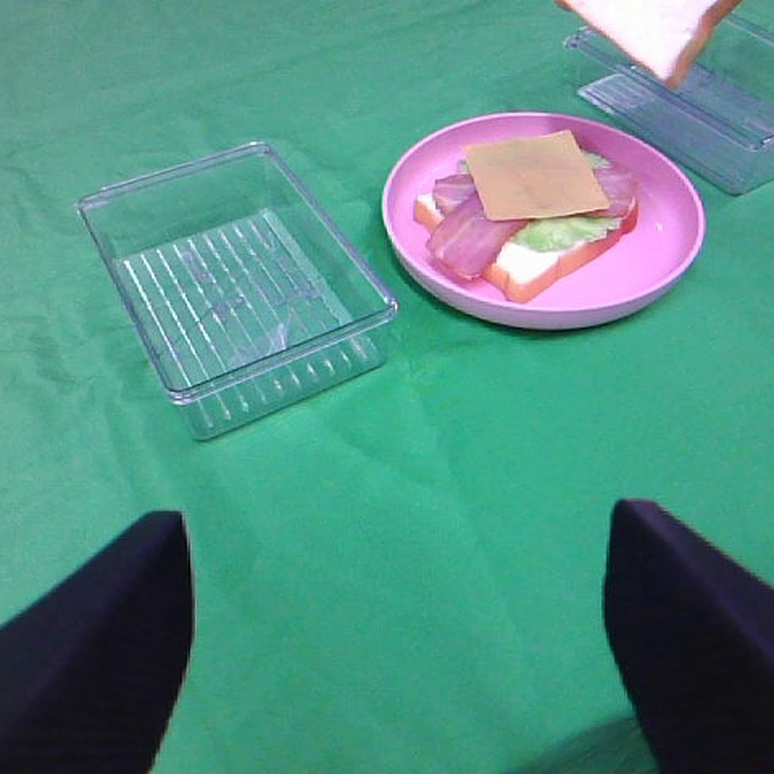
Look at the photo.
Sideways move to line up with the bread at <663, 33>, please.
[A] left: 16 cm
[B] right: 16 cm
Answer: B
How close are the fingertips to the sandwich at <502, 237>, distance-wise?
[A] 23 cm
[B] 41 cm
Answer: B
How much should the hand move up or down, in its own frame, to line up with the bread at <663, 33>?
[A] up: 8 cm
[B] down: 8 cm
Answer: A
Robot, how far forward along the tool axis is the bread at <663, 33> from your fingertips?
[A] 38 cm
[B] 57 cm
Answer: A
